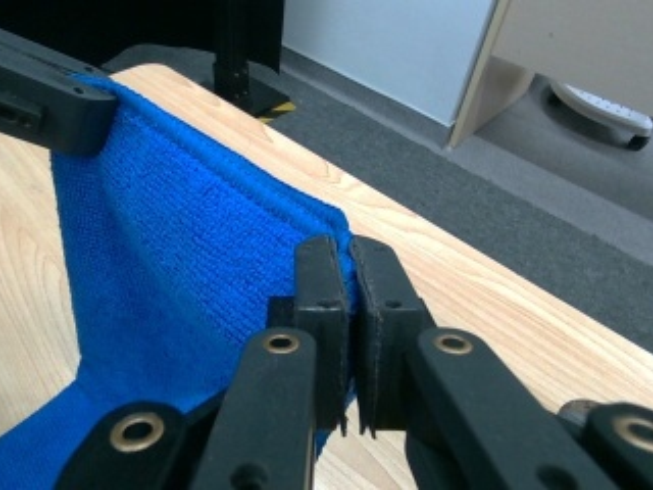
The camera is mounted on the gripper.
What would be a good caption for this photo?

Robot grippers holding up a cloth

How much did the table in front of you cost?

I can't tell what the table cost from a photo.

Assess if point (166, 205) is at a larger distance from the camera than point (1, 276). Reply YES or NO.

NO.

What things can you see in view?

I can see a blue cloth, black gripper fingers, part of another black gripper, a light wooden table, a grey floor and some pale furniture panels.

